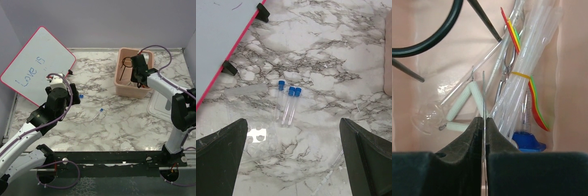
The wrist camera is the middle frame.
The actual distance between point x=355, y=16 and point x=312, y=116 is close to 30.2 centimeters.
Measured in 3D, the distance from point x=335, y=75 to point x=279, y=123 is 16.9 centimeters.
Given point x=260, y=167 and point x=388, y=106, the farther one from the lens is point x=388, y=106.
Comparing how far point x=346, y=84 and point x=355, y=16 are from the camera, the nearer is point x=346, y=84.
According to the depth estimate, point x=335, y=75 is 40.4 centimeters from the camera.
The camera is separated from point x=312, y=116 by 36.7 centimeters.
